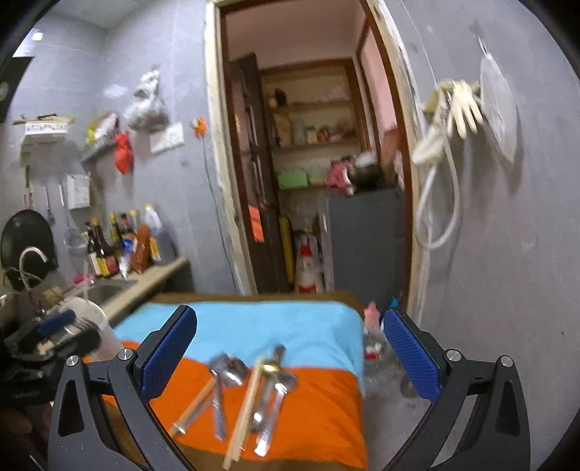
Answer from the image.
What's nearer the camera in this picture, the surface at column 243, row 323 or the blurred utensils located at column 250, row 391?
The blurred utensils located at column 250, row 391
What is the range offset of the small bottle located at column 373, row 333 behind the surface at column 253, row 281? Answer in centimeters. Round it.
17 cm
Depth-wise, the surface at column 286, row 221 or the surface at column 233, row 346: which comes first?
The surface at column 233, row 346
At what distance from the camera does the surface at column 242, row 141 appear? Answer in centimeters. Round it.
151 cm
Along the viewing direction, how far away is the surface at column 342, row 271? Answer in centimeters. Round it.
120 cm
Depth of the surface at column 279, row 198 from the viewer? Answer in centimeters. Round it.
203 cm
